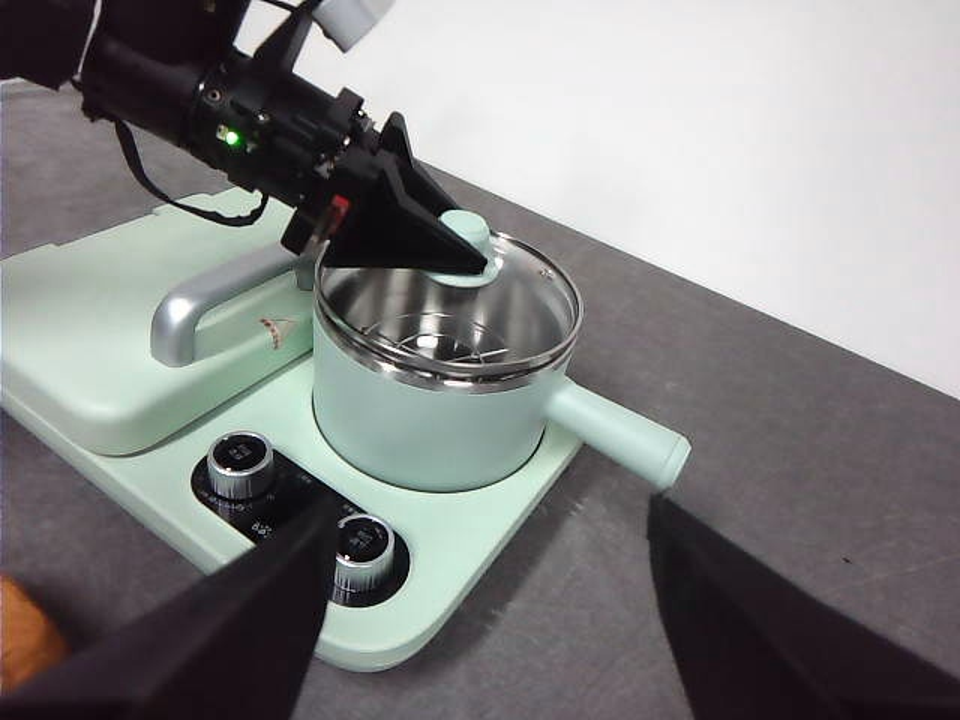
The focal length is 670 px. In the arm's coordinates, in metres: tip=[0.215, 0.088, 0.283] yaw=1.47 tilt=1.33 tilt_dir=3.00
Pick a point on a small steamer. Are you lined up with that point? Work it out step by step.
Small steamer: pixel (428, 413)
Where the gripper would land if it went straight down: below the image
Offset right in the image ≈ -0.013 m
Offset up in the image ≈ 0.188 m
Image right, in the arm's axes = (cos(yaw), sin(yaw)) = (cos(1.47), sin(1.47)) = (0.101, 0.995)
Image up, in the arm's axes = (-sin(yaw), cos(yaw)) = (-0.995, 0.101)
Move = offset right × image right + offset up × image up = -0.013 × (0.101, 0.995) + 0.188 × (-0.995, 0.101) = (-0.188, 0.006) m
New position = tip + move = (0.215, 0.088) + (-0.188, 0.006) = (0.027, 0.094) m
Length of the move = √((-0.188)² + 0.006²) = 0.188 m
Lined up (within 0.02 m)? 0.188 ≥ 0.02, so no
